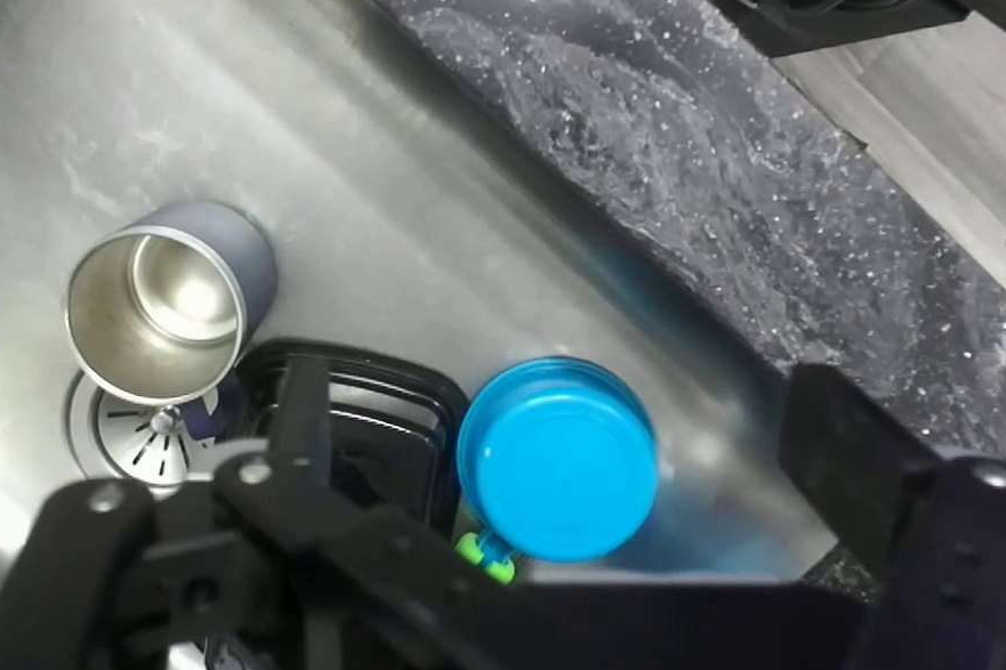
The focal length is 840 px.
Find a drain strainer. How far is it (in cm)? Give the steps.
Location: (129, 437)
Endpoints: (67, 425), (212, 442)
Span in pixels = sqrt((212 - 67)^2 + (442 - 425)^2) = 146 px
Real span ≈ 8.9 cm
Distance = focal length * real span / span in pixels = 840 * 8.9 / 146 = 51.2 cm
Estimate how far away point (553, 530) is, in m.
0.467
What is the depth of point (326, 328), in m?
0.496
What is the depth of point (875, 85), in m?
1.144
